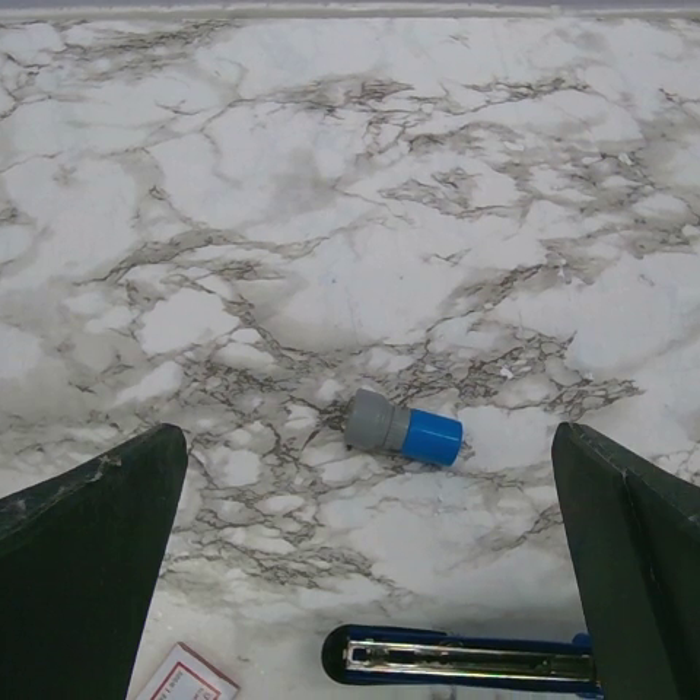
How far ahead, along the approach direction, is the blue-capped cylinder near <385, 426> from the gripper fingers (cm)?
11.5cm

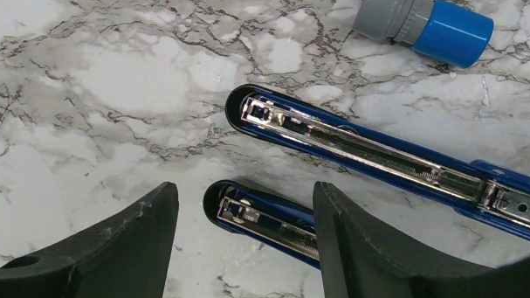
How far ahead, along the approach direction, is the blue-capped cylinder from the gripper fingers (cm)?
7.9cm

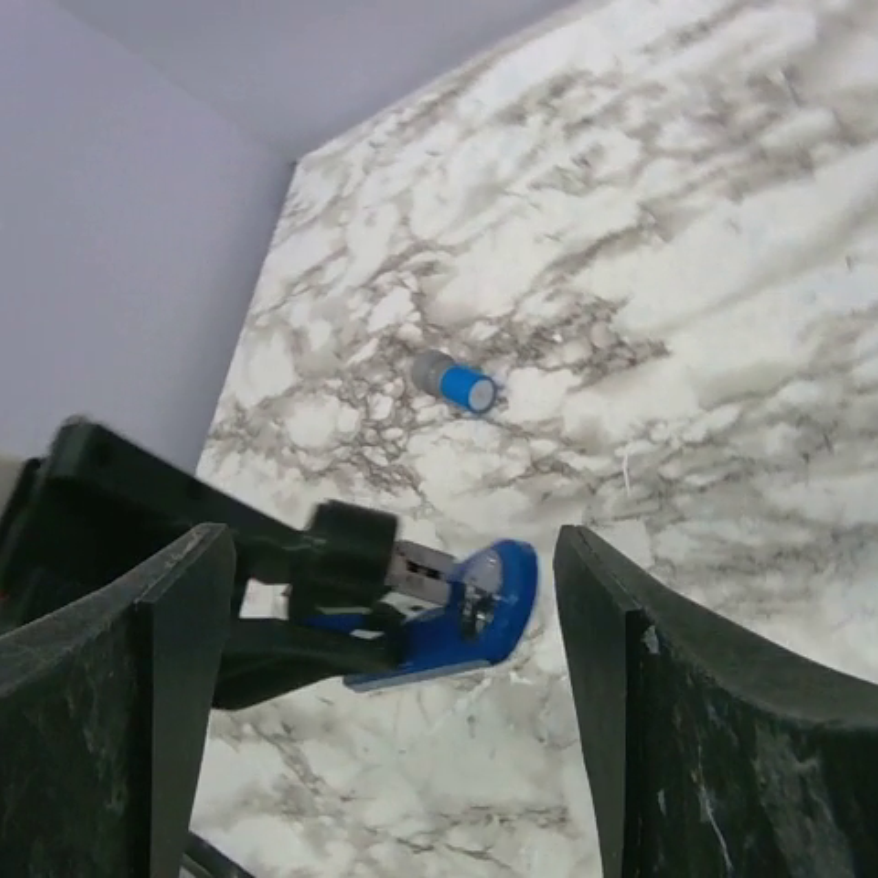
How far ahead, along the approach direction, is the blue-capped cylinder from the gripper fingers (cm)?
31.2cm

